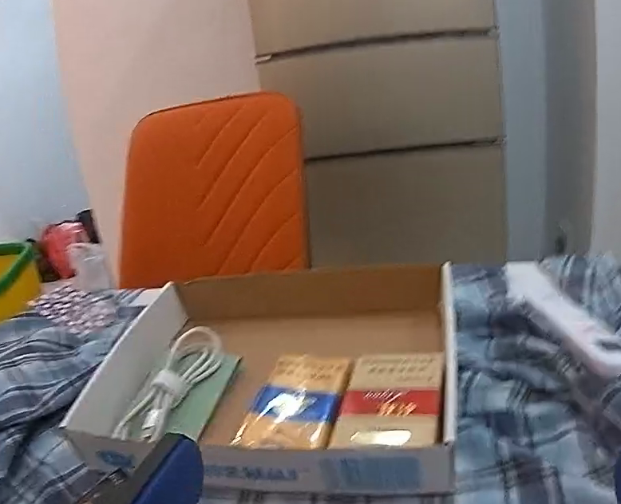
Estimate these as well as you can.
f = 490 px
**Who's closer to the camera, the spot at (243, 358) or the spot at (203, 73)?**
Closer: the spot at (243, 358)

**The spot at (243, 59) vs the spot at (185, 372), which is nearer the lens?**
The spot at (185, 372).

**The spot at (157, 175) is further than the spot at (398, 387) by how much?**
About 47.1 cm further away.

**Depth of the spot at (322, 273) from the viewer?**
Around 39.2 cm.

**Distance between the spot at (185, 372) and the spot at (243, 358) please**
They're about 4.7 cm apart.

